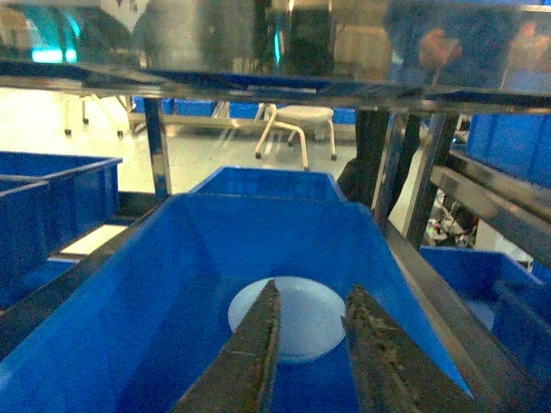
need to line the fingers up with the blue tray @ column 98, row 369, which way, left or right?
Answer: left
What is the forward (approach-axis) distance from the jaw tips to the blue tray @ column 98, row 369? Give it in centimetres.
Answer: 13.9 cm
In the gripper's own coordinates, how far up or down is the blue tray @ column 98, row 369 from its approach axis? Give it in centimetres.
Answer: down by 23.4 cm
